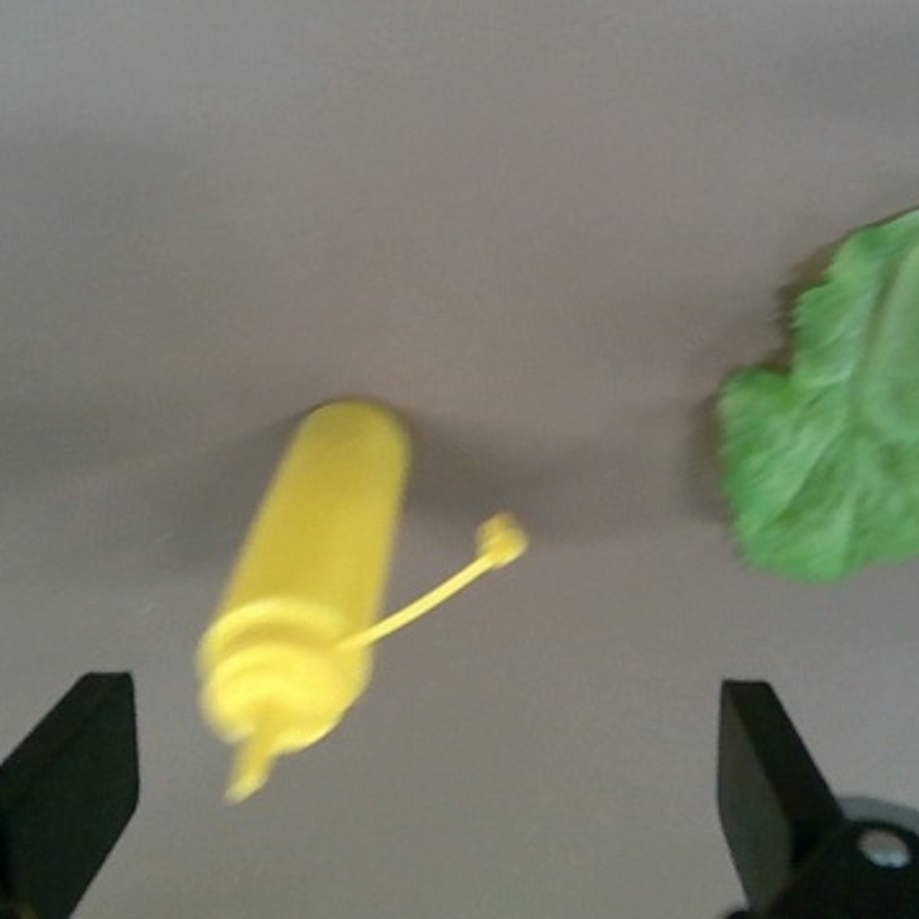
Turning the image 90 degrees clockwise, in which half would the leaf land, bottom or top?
bottom

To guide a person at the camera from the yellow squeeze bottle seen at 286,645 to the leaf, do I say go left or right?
right

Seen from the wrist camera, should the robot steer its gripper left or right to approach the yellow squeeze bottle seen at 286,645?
left

